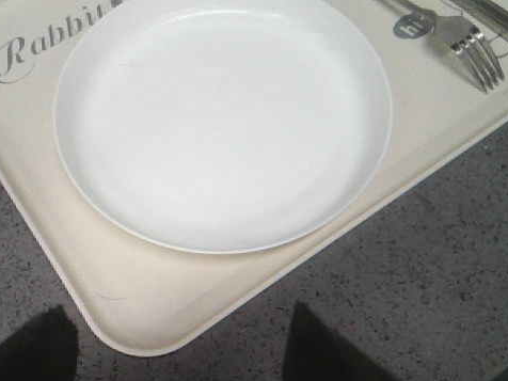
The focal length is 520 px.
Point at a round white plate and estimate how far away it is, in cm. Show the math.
Location: (222, 124)
Opposite edges: (54, 125), (390, 125)
Apparent span = 390 - 54 = 336 px
Actual span: about 18.2 cm
Depth = focal length * actual span / apparent span = 520 * 18.2 / 336 = 28.2 cm
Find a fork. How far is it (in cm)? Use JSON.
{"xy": [457, 31], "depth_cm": 31.2}
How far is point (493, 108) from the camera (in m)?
0.29
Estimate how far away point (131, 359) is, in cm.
25.2
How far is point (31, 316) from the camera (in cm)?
26.5
